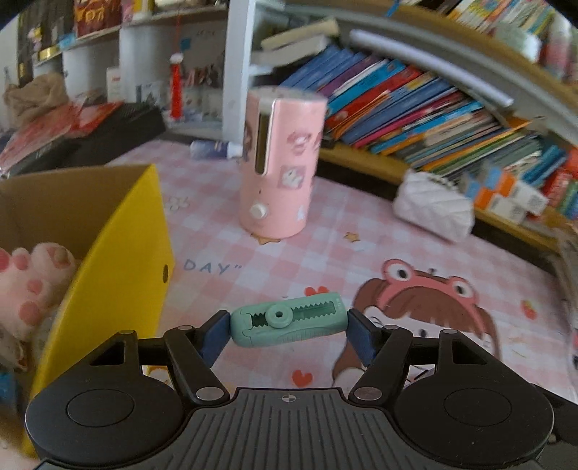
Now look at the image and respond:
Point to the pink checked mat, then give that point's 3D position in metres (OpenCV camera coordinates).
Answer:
(361, 224), at (0.099, -0.035, 0.366)

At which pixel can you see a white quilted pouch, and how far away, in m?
(434, 206), 0.339 m

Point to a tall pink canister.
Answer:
(280, 165)

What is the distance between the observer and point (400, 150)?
0.460 metres

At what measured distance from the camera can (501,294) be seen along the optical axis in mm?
299

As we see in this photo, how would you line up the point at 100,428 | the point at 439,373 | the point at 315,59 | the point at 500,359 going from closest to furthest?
the point at 100,428 → the point at 439,373 → the point at 500,359 → the point at 315,59

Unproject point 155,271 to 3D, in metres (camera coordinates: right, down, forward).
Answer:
(-0.115, 0.019, 0.209)

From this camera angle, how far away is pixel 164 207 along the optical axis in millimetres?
340

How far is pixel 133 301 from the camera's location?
0.163m

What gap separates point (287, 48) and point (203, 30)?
46.9cm

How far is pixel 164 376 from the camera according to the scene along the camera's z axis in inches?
7.08

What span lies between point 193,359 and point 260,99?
21.7cm

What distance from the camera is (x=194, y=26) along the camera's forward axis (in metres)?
0.583

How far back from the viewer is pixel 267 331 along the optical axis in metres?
0.131

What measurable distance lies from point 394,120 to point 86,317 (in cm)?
50.8

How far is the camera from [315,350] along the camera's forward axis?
0.221 m

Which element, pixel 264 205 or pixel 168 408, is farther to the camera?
pixel 264 205

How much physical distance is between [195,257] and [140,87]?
647 millimetres

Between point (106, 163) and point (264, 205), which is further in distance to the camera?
point (106, 163)

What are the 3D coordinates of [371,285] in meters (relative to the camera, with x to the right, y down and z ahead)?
(0.089, 0.040, 0.285)
